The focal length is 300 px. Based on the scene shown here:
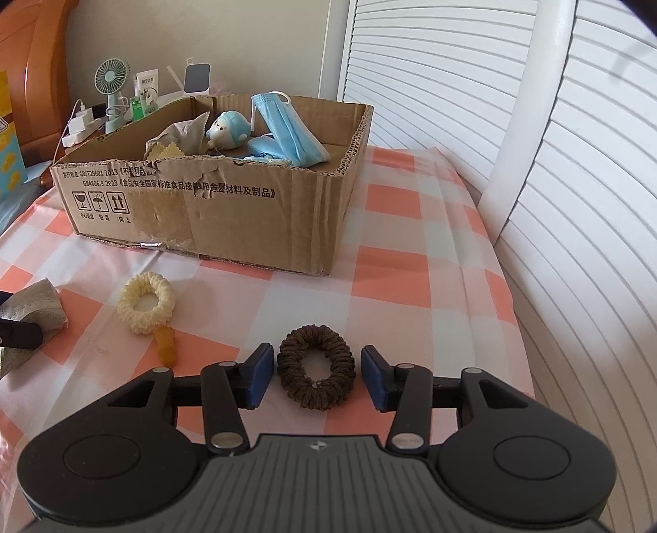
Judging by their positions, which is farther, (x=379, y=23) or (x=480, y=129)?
(x=379, y=23)

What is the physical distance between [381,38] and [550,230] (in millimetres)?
616

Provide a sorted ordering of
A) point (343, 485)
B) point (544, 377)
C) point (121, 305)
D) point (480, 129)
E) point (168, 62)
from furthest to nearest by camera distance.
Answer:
point (168, 62), point (480, 129), point (544, 377), point (121, 305), point (343, 485)

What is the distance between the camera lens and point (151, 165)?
16.4cm

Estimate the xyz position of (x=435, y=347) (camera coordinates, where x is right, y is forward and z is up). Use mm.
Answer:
(71, 175, -40)

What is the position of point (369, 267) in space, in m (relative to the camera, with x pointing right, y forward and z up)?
(0.037, 0.223, 0.010)

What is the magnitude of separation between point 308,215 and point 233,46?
90.0cm

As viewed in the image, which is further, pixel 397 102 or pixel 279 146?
pixel 397 102

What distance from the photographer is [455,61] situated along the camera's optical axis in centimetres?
35.0

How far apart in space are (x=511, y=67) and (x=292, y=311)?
39.1cm

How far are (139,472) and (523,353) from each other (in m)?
0.22

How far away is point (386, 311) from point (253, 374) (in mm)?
115

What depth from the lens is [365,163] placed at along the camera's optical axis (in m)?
0.36

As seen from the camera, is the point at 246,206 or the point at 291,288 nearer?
the point at 246,206

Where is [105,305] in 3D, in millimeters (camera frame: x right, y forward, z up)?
(-152, 180, -17)

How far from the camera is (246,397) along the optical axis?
9.2cm

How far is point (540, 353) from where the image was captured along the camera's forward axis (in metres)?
0.26

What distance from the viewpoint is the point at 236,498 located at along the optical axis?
0.04 metres

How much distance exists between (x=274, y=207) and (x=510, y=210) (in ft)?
0.86

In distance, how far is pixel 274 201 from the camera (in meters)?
0.17

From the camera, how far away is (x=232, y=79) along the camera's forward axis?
30.83 inches

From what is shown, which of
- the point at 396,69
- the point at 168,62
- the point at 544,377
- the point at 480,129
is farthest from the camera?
the point at 168,62

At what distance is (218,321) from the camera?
0.18 m
